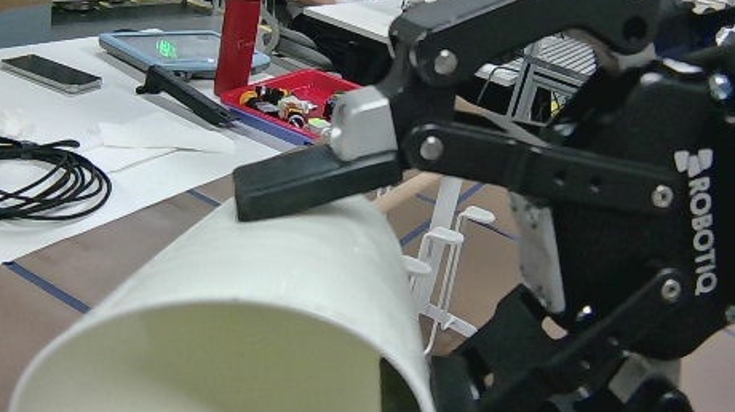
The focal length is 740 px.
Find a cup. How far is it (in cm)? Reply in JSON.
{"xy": [235, 355], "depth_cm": 19.4}
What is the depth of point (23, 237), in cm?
84.8
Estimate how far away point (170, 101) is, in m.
1.315
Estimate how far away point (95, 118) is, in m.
1.184
